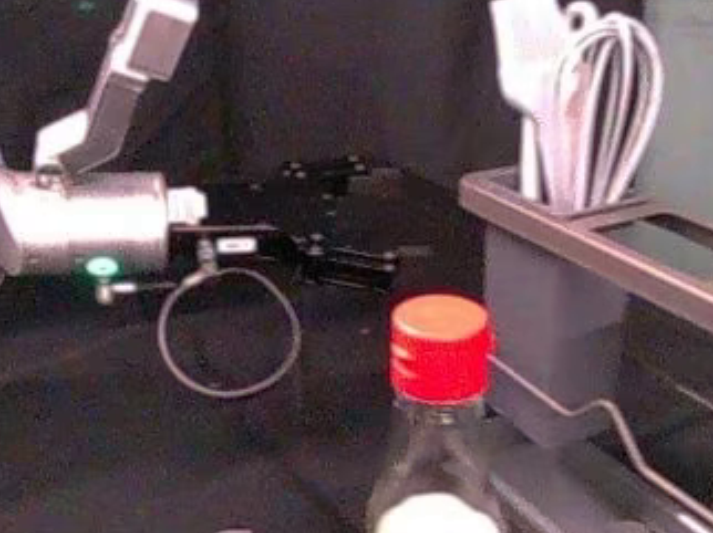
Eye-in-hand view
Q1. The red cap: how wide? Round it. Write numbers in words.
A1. Three centimetres

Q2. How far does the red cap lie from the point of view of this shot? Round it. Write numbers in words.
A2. Twenty-five centimetres

